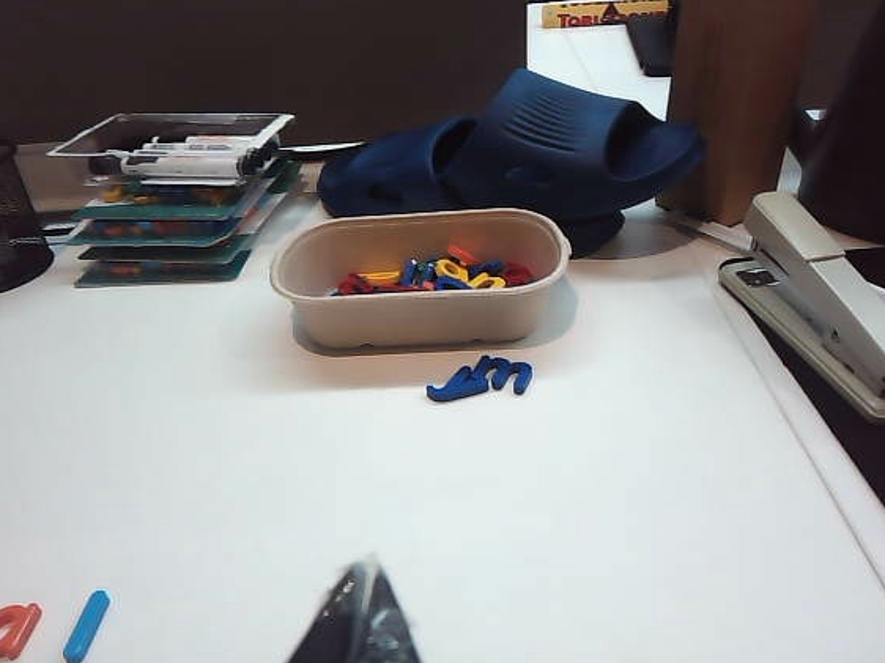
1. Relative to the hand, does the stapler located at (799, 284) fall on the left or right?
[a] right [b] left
[a]
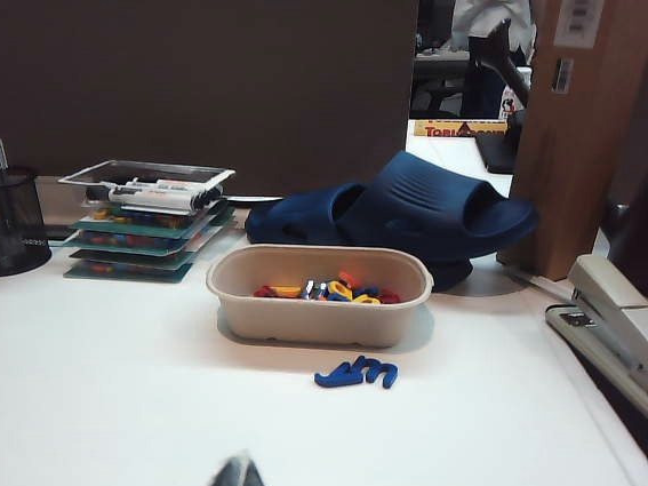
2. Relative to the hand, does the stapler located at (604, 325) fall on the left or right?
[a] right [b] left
[a]
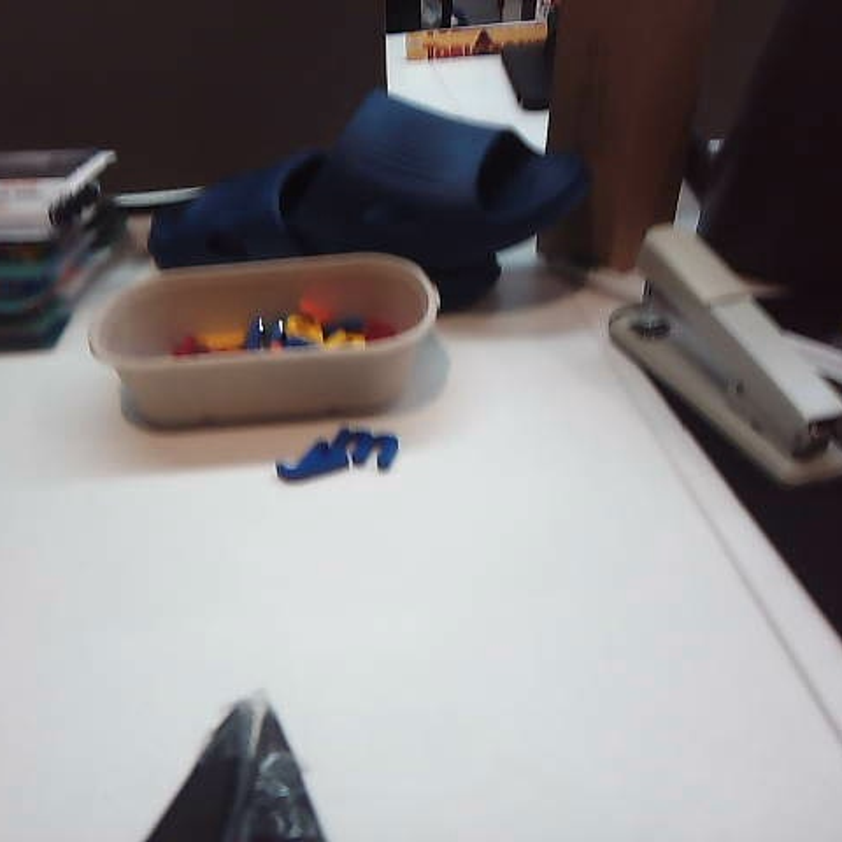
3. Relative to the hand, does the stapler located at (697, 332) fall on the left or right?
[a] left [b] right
[b]
